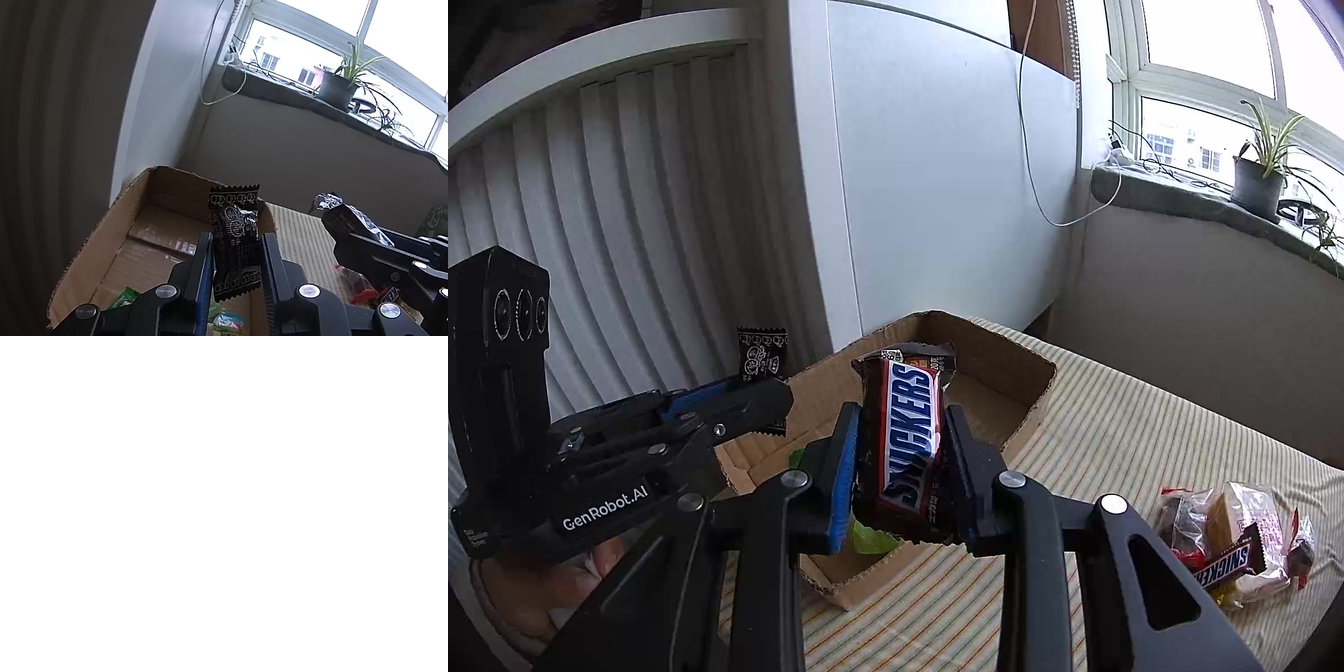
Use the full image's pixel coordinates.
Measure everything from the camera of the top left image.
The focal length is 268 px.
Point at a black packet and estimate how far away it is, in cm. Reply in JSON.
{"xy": [234, 231], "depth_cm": 11.1}
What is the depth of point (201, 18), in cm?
36.6
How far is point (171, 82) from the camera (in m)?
0.356
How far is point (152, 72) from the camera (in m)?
0.248
